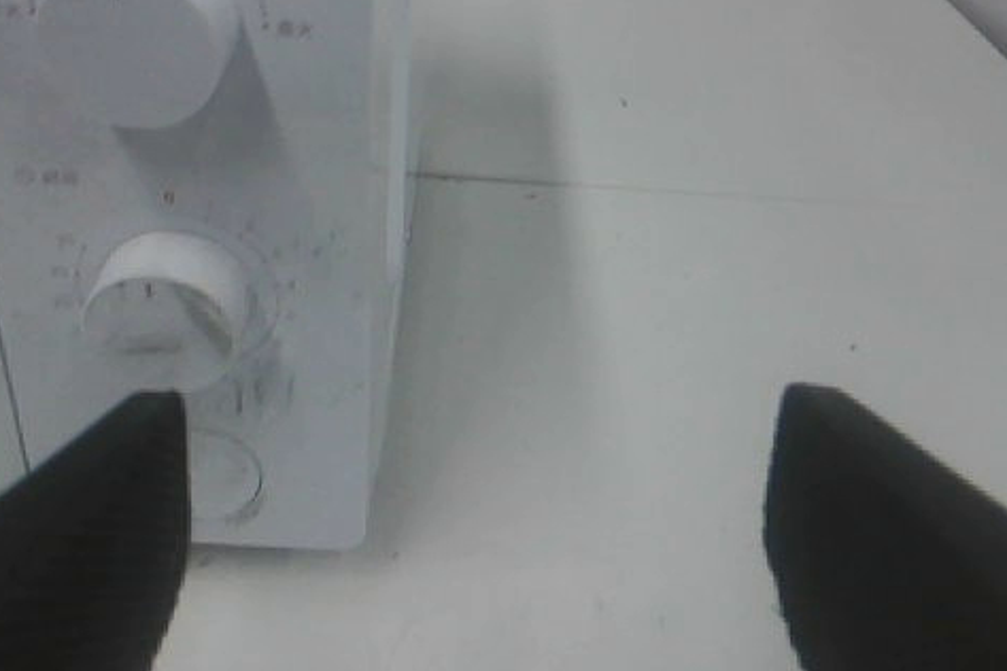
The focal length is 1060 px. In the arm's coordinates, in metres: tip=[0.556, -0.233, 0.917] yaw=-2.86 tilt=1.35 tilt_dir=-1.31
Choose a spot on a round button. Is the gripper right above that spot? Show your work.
Round button: pixel (137, 22)
Where the gripper would land: below the image
Gap right in the image: about -0.065 m
Gap up in the image: about 0.110 m
Image right, in the arm's axes = (cos(yaw), sin(yaw)) = (cos(-2.86), sin(-2.86)) = (-0.961, -0.278)
Image up, in the arm's axes = (-sin(yaw), cos(yaw)) = (0.278, -0.961)
Move = gap right * image right + gap up * image up = -0.065 * (-0.961, -0.278) + 0.110 * (0.278, -0.961) = (0.093, -0.088) m
Goal = tip + move = (0.556, -0.233) + (0.093, -0.088) = (0.649, -0.321) m
Distance to move = sqrt(0.093^2 + (-0.088)^2) = 0.128 m
Lined up (within 0.02 m)? 0.128 >= 0.02, so no
